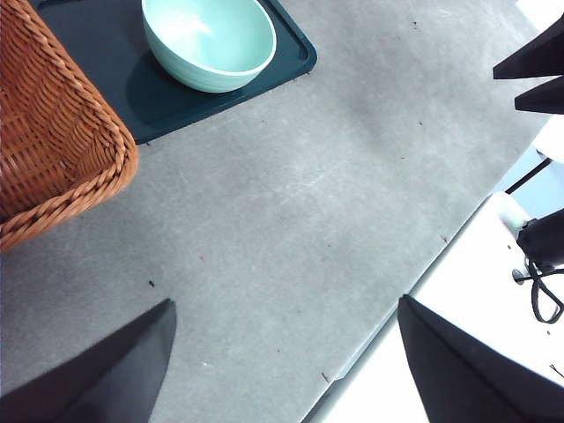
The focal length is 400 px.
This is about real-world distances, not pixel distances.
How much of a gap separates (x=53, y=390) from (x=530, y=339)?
511 millimetres

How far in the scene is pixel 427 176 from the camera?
49.1 cm

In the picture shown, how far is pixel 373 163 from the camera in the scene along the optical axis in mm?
459

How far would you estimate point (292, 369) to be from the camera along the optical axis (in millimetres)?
324

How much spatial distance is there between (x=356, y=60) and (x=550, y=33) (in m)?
0.262

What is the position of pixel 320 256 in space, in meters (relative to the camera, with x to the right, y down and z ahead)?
(0.030, 0.042, 0.379)

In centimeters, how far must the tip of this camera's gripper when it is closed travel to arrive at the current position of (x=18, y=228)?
18.5

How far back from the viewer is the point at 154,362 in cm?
10.6

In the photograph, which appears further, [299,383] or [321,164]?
[321,164]

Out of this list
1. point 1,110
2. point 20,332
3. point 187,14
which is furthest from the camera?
point 187,14

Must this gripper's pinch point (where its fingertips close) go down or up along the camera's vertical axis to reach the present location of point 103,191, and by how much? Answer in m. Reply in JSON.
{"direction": "up", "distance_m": 0.043}

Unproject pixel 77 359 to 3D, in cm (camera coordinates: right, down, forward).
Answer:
(-4.5, 3.2, 8.6)

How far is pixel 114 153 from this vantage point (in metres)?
0.269

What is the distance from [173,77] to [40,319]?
238 mm

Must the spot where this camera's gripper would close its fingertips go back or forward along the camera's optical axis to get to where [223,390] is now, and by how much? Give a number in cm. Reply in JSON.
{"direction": "forward", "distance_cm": 17.3}

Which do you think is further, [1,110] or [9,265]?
[1,110]

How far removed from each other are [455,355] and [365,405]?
11.29 inches

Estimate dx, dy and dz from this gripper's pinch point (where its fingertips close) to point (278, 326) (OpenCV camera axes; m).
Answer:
(-0.010, 0.066, 0.210)

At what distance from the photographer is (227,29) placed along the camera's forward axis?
0.414 meters

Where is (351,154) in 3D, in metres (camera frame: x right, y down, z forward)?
(0.070, -0.065, 0.449)

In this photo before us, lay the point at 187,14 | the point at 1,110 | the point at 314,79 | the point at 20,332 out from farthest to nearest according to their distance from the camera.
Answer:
the point at 314,79 → the point at 187,14 → the point at 1,110 → the point at 20,332

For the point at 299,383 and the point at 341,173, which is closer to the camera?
the point at 299,383

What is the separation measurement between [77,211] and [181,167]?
0.395ft

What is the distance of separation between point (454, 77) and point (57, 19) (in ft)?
1.704

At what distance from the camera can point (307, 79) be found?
467mm

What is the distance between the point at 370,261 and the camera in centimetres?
40.1

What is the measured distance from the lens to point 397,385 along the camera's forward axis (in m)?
0.360
